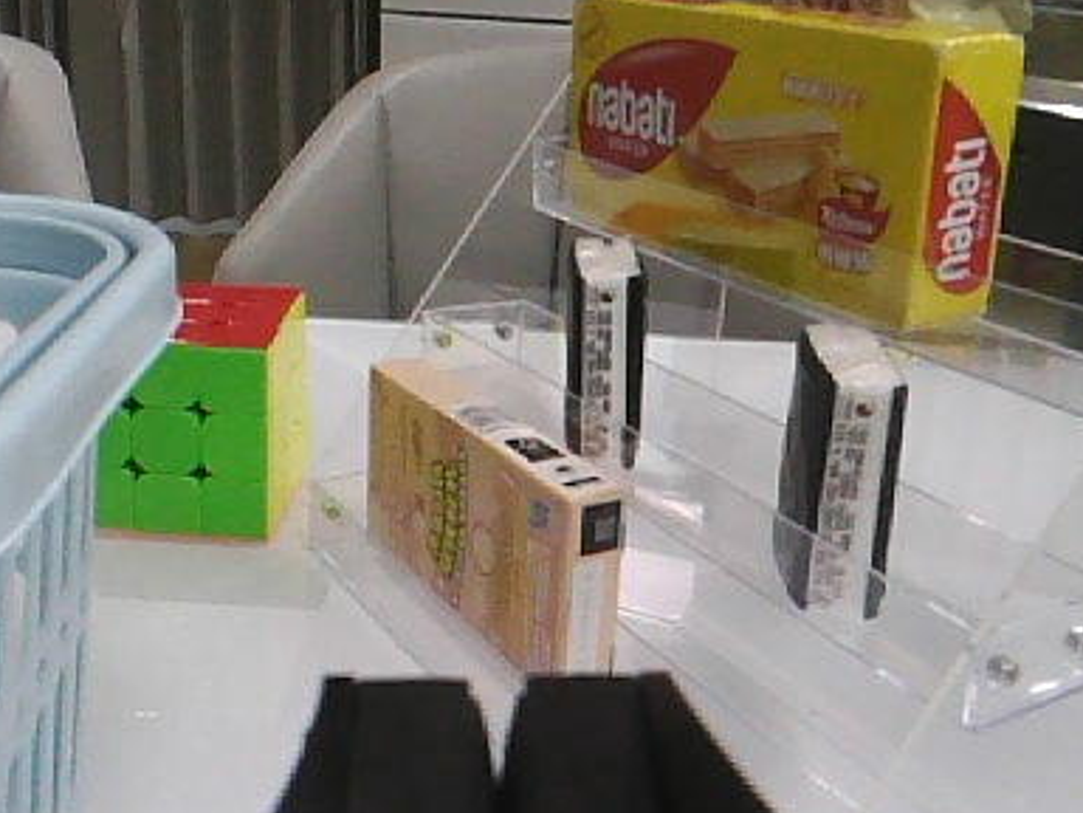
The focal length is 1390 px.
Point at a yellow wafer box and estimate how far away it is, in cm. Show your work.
Pixel: (799, 148)
Edges: (771, 284), (801, 11)
Apparent span = sqrt((801 - 771)^2 + (284 - 11)^2) = 275 px
Real span ≈ 9.3 cm
Distance = focal length * real span / apparent span = 1390 * 9.3 / 275 = 47.0 cm
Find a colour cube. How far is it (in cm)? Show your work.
Pixel: (210, 438)
Edges: (201, 533), (211, 285)
Apparent span = sqrt((211 - 201)^2 + (533 - 285)^2) = 248 px
Real span ≈ 11.6 cm
Distance = focal length * real span / apparent span = 1390 * 11.6 / 248 = 65.0 cm
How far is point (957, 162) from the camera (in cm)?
43.1
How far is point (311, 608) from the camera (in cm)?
56.2
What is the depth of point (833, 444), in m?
0.40
